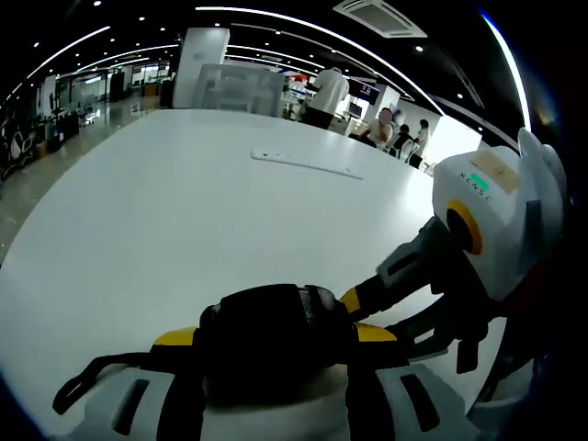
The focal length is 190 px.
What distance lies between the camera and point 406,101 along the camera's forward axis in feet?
13.932

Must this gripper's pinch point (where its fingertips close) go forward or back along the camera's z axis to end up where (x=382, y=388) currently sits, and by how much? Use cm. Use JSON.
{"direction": "back", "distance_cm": 7.2}

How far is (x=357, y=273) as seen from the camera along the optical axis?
219mm

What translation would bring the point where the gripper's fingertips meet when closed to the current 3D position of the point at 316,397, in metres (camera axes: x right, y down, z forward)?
(0.022, 0.067, -0.006)

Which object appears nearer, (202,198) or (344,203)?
(202,198)

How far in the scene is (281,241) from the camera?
0.740 feet

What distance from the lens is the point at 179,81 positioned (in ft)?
8.798

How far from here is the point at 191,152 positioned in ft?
1.124

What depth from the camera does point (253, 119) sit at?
2.214 ft

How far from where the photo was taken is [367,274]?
222 millimetres

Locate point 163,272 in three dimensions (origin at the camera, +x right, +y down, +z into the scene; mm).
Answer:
(-111, 35, 154)

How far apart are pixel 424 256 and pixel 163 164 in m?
0.384

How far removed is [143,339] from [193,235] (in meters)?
0.121

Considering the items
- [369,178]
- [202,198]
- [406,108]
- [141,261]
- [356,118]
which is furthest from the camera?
[406,108]

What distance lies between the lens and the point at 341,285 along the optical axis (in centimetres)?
20.0

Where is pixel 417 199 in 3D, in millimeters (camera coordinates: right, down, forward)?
(449, -115, 533)

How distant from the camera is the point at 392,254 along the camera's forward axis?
5.56 inches

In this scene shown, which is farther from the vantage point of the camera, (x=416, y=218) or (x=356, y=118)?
(x=356, y=118)

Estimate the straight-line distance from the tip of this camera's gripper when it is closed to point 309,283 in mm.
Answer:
80

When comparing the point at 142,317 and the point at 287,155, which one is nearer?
the point at 142,317

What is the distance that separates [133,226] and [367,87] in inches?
178.52

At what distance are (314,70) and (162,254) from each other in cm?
661.6

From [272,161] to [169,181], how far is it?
21.7 centimetres

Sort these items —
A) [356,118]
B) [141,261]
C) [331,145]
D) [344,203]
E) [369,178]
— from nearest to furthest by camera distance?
[141,261] → [344,203] → [369,178] → [331,145] → [356,118]

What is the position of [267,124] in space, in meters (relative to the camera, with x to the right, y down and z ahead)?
(-0.059, -0.422, 0.665)

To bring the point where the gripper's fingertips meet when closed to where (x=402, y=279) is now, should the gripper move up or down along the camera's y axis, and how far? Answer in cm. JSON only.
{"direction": "up", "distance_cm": 2.4}

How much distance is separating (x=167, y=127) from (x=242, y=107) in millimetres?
539
